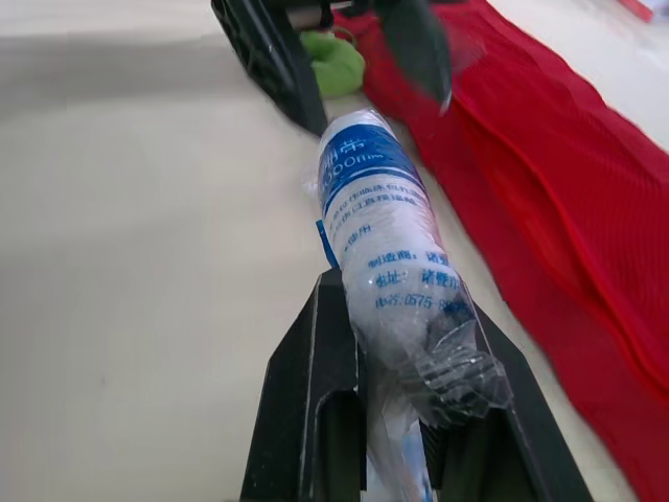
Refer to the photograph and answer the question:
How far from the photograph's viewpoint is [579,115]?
27.7 cm

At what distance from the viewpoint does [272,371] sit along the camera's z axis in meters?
0.062

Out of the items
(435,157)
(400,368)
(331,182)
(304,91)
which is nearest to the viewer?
(400,368)

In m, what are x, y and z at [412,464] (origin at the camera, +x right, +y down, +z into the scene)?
(0.013, 0.037, 0.070)

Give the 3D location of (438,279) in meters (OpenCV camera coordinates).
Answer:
(0.015, 0.004, 0.062)

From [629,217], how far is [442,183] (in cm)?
11.1

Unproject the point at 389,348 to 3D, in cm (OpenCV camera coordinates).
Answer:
(0.8, 1.5, 6.2)

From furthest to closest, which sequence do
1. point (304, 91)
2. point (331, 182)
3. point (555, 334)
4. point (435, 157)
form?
point (435, 157) → point (555, 334) → point (304, 91) → point (331, 182)

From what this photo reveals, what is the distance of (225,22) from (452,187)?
14.6cm

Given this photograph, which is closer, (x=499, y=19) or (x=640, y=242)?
(x=640, y=242)

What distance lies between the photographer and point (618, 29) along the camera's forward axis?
1.320 feet

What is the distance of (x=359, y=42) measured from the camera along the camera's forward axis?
295mm

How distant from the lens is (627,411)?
0.179 m

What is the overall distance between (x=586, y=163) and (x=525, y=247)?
0.086 metres

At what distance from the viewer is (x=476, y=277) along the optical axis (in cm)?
21.6

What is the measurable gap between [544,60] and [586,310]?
8.35 inches

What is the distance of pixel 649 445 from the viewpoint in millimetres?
172

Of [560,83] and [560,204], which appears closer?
[560,204]

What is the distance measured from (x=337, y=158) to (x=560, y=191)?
193 millimetres

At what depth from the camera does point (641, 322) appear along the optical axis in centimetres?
20.0

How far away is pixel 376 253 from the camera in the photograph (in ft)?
0.215

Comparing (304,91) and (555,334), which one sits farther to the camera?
(555,334)

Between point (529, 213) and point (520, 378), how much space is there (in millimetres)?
189
